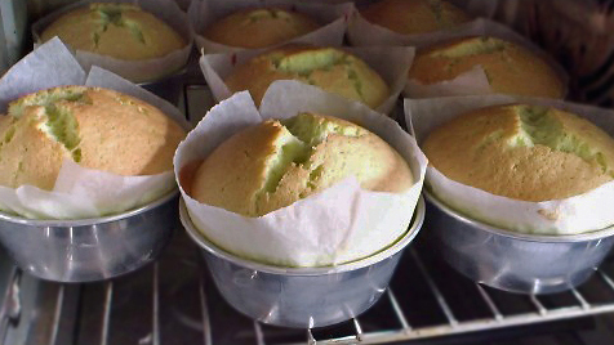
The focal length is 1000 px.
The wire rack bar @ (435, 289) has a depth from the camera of 0.490 meters.
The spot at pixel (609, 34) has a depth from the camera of 0.497 meters.
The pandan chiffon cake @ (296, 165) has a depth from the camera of 0.405 meters.
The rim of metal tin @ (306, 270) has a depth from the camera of 0.384 meters.
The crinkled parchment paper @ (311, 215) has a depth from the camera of 0.376 meters.
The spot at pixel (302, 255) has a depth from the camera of 0.385 meters.
